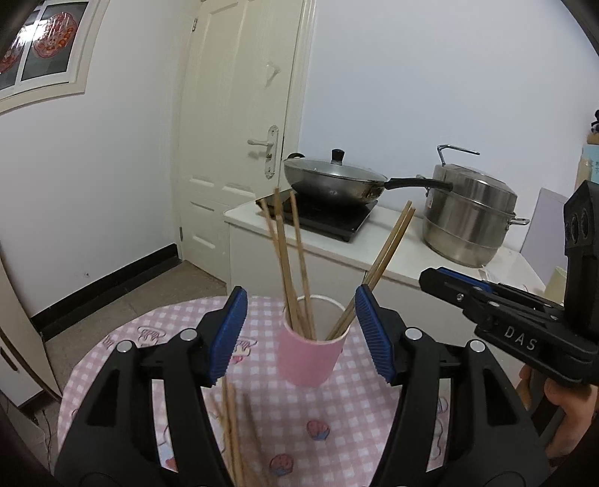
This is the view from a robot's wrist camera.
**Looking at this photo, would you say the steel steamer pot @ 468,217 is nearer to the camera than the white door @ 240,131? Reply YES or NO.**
YES

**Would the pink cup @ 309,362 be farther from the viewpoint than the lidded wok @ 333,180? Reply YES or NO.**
NO

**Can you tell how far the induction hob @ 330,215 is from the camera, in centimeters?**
60 centimeters

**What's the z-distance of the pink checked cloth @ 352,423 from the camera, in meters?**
0.21 meters

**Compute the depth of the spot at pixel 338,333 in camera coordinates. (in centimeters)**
25 centimeters

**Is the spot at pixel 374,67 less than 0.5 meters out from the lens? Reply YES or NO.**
NO

